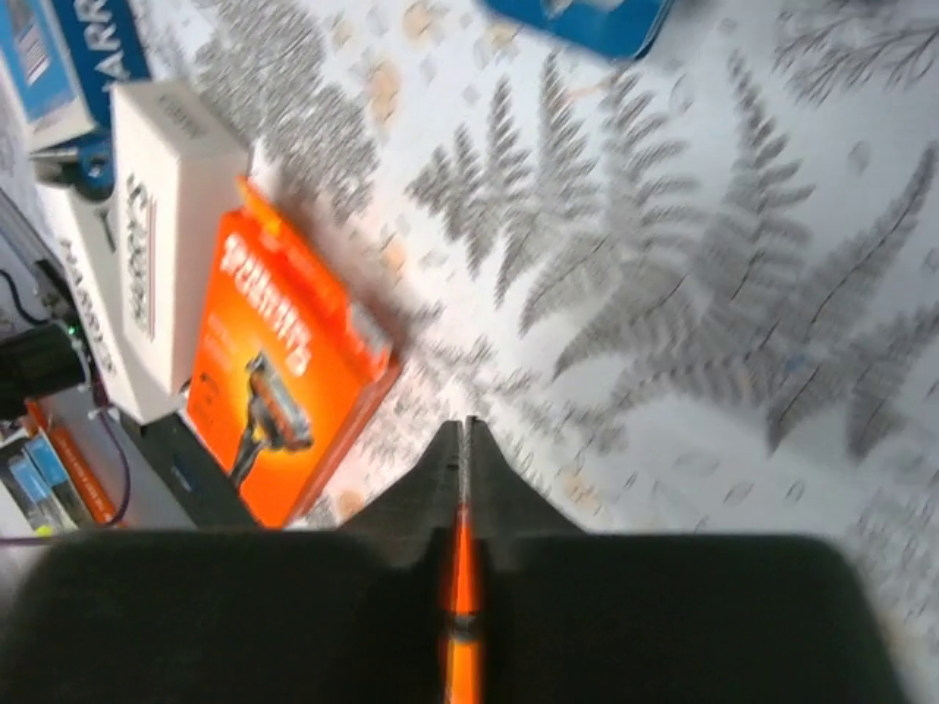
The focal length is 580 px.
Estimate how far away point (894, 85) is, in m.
0.109
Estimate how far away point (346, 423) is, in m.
0.244
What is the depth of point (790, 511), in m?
0.153
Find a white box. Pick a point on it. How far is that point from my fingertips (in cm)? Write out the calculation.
Where the fingertips would meet: at (464, 432), depth ≈ 14.9 cm
White box: at (181, 162), depth ≈ 23.3 cm
Forward = object depth − fingertip depth = 23.3 − 14.9 = 8.4 cm
Right of the fingertips ≈ -11.7 cm
Down from the fingertips ≈ -9.9 cm
Distance = √(forward² + right² + down²) = √(8.4² + (-11.7)² + (-9.9)²) = 17.5 cm
